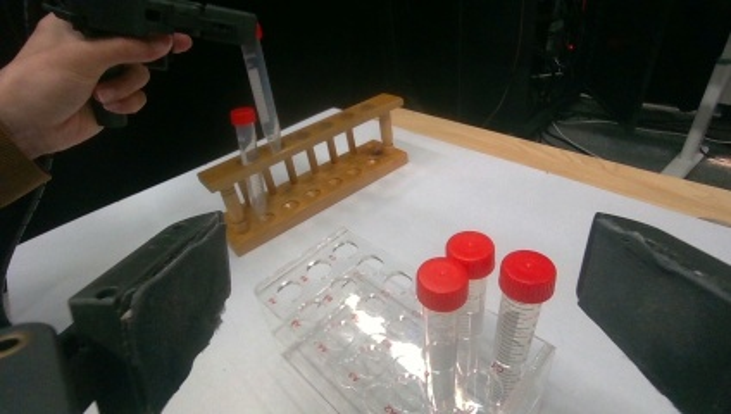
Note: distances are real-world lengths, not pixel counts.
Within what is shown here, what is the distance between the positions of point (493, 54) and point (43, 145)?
149.5cm

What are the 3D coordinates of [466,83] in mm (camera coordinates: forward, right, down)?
(1586, 430, -521)

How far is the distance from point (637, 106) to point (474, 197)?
4.555ft

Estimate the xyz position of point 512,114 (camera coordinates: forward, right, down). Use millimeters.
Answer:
(1580, 625, -388)

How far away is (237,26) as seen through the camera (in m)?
0.29

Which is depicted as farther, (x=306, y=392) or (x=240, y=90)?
(x=240, y=90)

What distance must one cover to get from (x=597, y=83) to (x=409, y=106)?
0.89 m

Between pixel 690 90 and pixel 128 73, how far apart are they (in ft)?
7.30

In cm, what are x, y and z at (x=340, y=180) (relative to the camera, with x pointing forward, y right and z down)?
(44.5, -2.9, -3.1)

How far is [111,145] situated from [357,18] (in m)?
1.00

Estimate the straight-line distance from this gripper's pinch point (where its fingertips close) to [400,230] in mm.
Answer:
264

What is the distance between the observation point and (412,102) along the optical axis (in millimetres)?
1773

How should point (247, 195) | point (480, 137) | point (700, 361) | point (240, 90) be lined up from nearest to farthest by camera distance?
point (700, 361), point (247, 195), point (480, 137), point (240, 90)

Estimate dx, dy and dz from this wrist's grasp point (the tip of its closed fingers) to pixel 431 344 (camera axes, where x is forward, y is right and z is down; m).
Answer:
(0.057, 0.021, 0.056)

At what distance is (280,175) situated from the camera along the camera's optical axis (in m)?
0.50

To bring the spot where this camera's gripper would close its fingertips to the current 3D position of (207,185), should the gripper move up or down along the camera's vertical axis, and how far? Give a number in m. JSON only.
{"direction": "up", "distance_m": 0.025}

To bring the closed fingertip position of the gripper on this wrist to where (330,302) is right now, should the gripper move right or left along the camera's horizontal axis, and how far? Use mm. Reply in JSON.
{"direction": "left", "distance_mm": 29}

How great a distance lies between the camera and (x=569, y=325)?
0.867 ft

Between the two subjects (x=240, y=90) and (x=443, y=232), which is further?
(x=240, y=90)

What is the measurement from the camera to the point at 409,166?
47.6cm

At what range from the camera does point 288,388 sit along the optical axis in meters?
0.26

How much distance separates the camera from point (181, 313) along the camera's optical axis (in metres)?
0.07

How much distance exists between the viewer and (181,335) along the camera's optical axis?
0.231 ft

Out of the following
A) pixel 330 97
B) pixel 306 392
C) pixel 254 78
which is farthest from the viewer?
pixel 330 97

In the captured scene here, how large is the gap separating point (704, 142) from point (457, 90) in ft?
3.29

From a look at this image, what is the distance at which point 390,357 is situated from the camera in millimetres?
186

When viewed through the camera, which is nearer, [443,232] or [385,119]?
[443,232]
